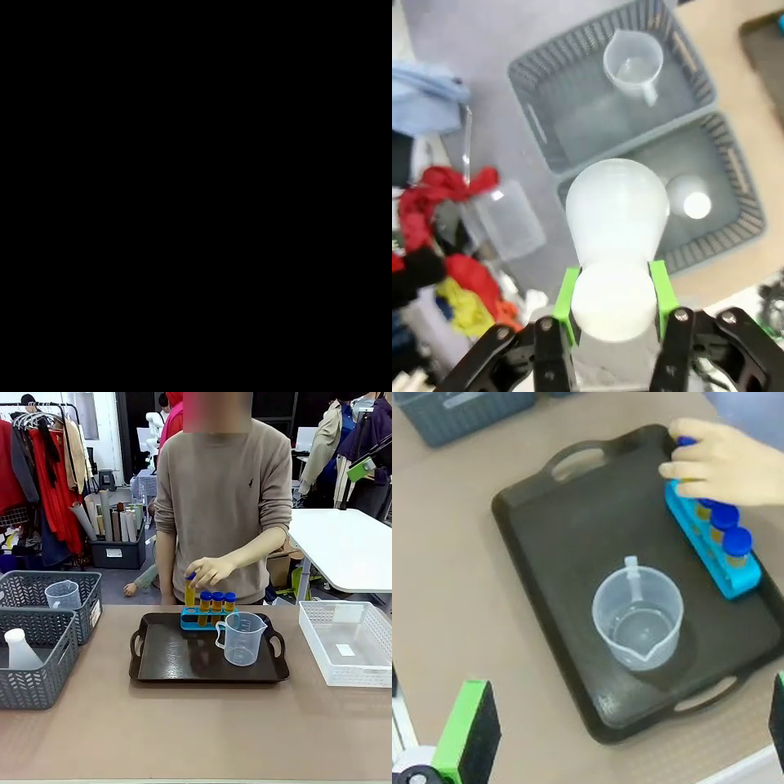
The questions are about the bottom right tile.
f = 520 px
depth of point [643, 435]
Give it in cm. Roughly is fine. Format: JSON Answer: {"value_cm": 75}
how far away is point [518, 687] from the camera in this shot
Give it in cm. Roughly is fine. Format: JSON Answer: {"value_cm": 66}
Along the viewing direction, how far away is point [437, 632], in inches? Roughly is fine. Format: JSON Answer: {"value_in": 28}
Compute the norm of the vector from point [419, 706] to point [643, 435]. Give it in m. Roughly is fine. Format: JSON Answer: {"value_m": 0.50}
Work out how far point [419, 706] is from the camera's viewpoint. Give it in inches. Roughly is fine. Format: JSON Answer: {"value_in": 26}
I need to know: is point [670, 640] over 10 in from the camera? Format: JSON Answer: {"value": true}
